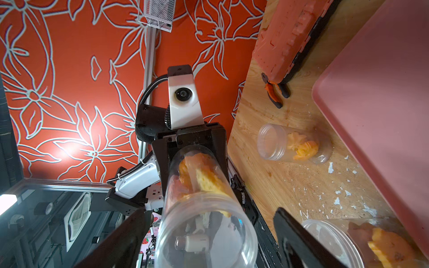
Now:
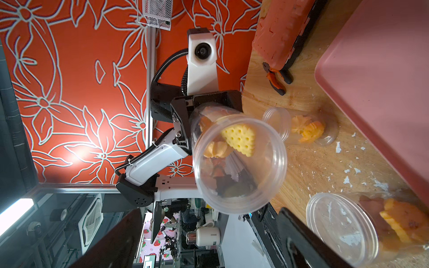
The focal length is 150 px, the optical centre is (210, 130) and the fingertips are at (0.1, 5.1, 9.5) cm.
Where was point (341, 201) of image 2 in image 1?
[330, 229]
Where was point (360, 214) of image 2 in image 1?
[348, 245]
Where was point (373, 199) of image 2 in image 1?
[362, 228]
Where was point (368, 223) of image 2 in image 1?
[356, 254]
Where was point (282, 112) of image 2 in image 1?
[278, 129]
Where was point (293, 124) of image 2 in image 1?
[289, 141]
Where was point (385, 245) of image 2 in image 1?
out of view
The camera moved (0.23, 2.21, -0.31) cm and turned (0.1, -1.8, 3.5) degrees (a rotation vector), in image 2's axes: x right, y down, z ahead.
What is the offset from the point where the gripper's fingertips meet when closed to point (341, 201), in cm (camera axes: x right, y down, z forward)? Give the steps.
In image 1: (330, 229)
Lens distortion: small
Corrected for the turn = (330, 229) rotated by (-0.1, 1.8, -3.5) degrees = (344, 224)
Parallax in y = 224 - 201 = 23 px
Pixels from centre = 224 - 130 = 94 px
Depth = (focal length * move down - pixels from centre * move ahead) / parallax = (150 * 2.21 - 94 * (-0.31)) / 23 = (331.5 - (-29.14)) / 23 = 360.64 / 23 = 15.7 cm
Right of the camera ≈ 13.8 cm
Down from the camera ≈ 6.9 cm
Offset = (right, down, depth) - fingertips = (13.8, 6.9, 15.7) - (0.1, 5.1, 9.5) = (13.7, 1.8, 6.2) cm
Between the fingers? no
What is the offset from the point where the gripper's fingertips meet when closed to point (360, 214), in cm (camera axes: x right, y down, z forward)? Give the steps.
In image 1: (348, 245)
Lens distortion: small, but non-square pixels can throw off triangulation
Depth by eye ≈ 14.5 cm
Right of the camera ≈ 14.6 cm
Down from the camera ≈ 7.6 cm
Offset = (right, down, depth) - fingertips = (14.6, 7.6, 14.5) - (0.1, 5.1, 9.5) = (14.5, 2.5, 5.0) cm
Between the fingers? no
